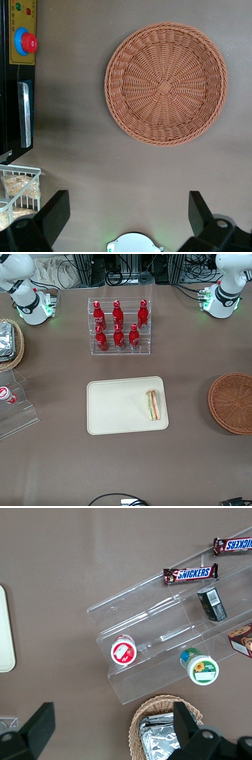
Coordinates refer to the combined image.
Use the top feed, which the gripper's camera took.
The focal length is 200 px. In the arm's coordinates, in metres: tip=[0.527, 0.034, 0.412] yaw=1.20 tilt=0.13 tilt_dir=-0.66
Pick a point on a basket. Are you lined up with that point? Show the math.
Basket: pixel (166, 83)
Spot straight below the gripper: (145, 105)
Error right in the picture ≈ 0.053 m
Error up in the picture ≈ 0.058 m
Picture right, in the arm's axes = (cos(yaw), sin(yaw)) = (cos(1.20), sin(1.20)) = (0.362, 0.932)
Picture up, in the arm's axes = (-sin(yaw), cos(yaw)) = (-0.932, 0.362)
Move = error right × picture right + error up × picture up = 0.053 × (0.362, 0.932) + 0.058 × (-0.932, 0.362) = (-0.035, 0.070) m
New position = tip + move = (0.527, 0.034) + (-0.035, 0.070) = (0.492, 0.104) m
Distance to move = √((-0.035)² + 0.070²) = 0.078 m
Lined up (within 0.02 m)? 0.078 ≥ 0.02, so no
